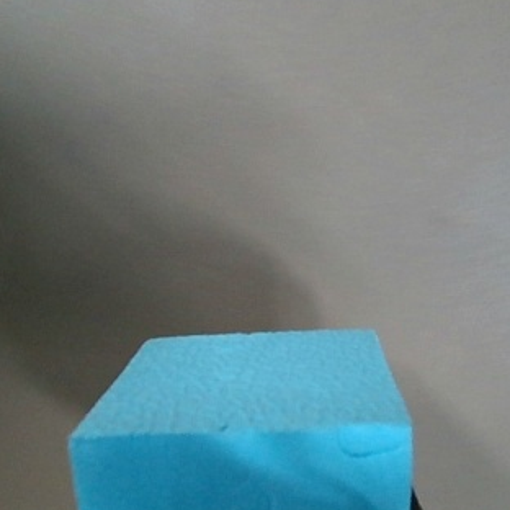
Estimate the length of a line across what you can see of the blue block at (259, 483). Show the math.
Actual size ≈ 5.7 cm
Opposite edges: (76, 483), (411, 483)
Size in pixels = 411 − 76 = 335 px
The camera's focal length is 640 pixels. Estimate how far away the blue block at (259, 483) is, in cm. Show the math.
Distance = focal length × actual size / size in pixels = 640 × 5.7 / 335 = 10.9 cm
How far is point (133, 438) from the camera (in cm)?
10.5
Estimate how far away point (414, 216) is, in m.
0.211
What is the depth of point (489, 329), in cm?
21.4
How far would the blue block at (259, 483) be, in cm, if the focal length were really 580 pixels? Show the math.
Distance = focal length × actual size / size in pixels = 580 × 5.7 / 335 = 9.9 cm
